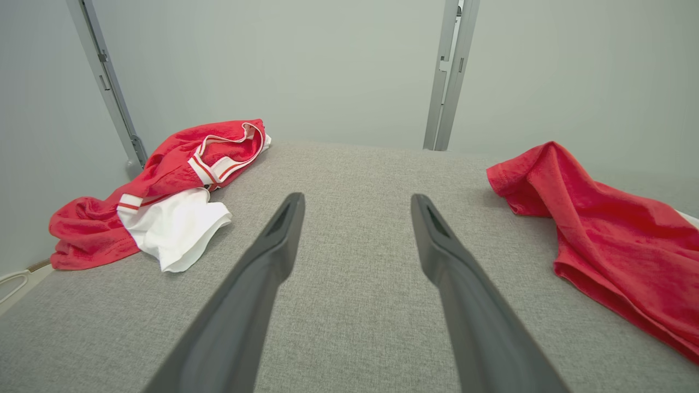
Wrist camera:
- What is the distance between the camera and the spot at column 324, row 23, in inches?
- About 27.3 inches from the camera.
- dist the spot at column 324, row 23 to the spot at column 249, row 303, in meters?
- The distance is about 0.778 meters.
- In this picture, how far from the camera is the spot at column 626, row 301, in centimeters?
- Looks like 20.0 centimeters.
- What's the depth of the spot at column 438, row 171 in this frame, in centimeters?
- It's roughly 40.6 centimeters from the lens.
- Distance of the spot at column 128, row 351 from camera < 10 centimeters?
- No
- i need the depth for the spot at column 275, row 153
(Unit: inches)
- 18.9 inches from the camera.
